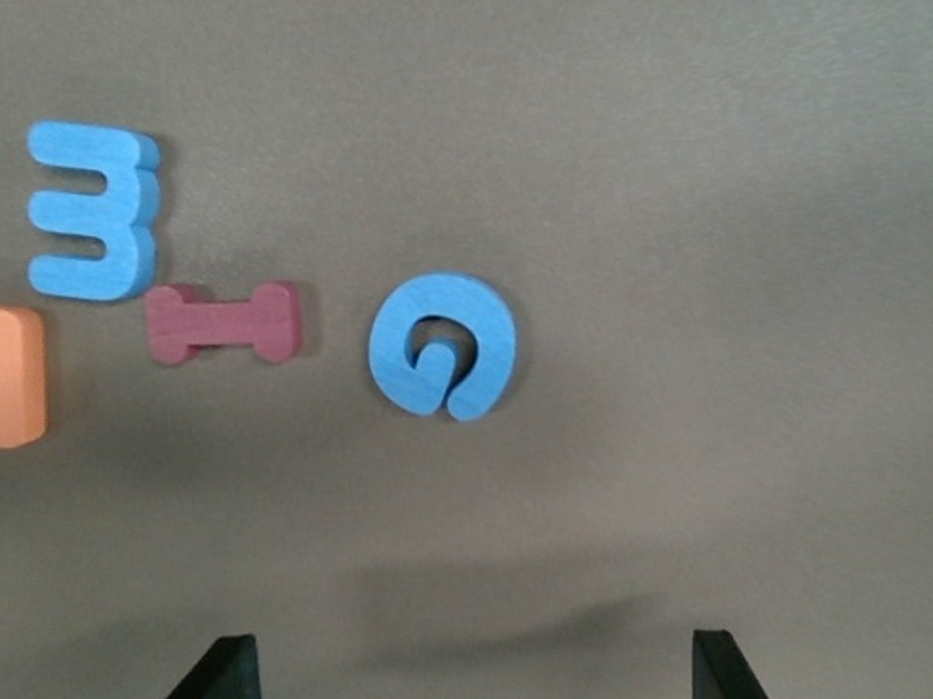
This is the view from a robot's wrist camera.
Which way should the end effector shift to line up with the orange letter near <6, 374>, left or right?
left

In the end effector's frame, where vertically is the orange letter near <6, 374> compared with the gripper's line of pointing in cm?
up: 6.0 centimetres

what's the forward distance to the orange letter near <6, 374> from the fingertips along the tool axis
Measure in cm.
approx. 0.6 centimetres

